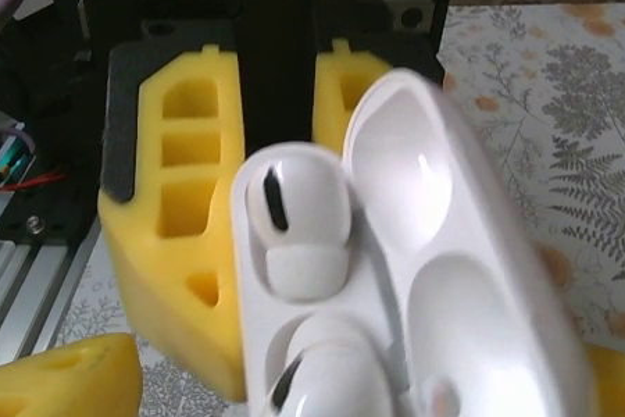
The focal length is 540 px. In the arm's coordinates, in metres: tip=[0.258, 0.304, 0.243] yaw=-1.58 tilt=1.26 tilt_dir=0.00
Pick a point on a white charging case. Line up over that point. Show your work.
White charging case: pixel (457, 306)
Going straight down, the gripper lands at: (315, 356)
Gap right in the image ≈ 0.017 m
Gap up in the image ≈ -0.010 m (measured parallel to the ground, though from here the point appears above the landing spot)
Image right, in the arm's axes = (cos(yaw), sin(yaw)) = (cos(-1.58), sin(-1.58)) = (-0.009, -1.000)
Image up, in the arm's axes = (-sin(yaw), cos(yaw)) = (1.000, -0.009)
Move = gap right × image right + gap up × image up = 0.017 × (-0.009, -1.000) + (-0.010) × (1.000, -0.009) = (-0.010, -0.017) m
Goal = tip + move = (0.258, 0.304) + (-0.010, -0.017) = (0.248, 0.287) m
Length of the move = √((-0.010)² + (-0.017)²) = 0.01972 m
Lined up before moving (within 0.02 m)? 0.01972 < 0.02, so yes
